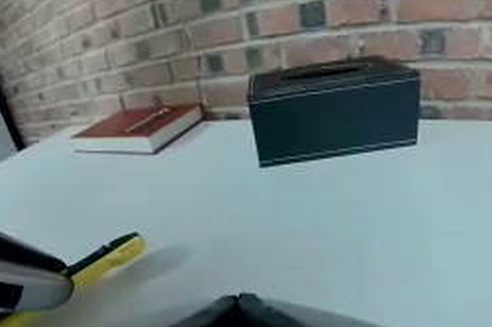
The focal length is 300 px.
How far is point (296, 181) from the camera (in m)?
0.327
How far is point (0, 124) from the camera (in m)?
0.915
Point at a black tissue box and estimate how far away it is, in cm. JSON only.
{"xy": [314, 112], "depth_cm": 32.9}
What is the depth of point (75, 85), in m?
0.750
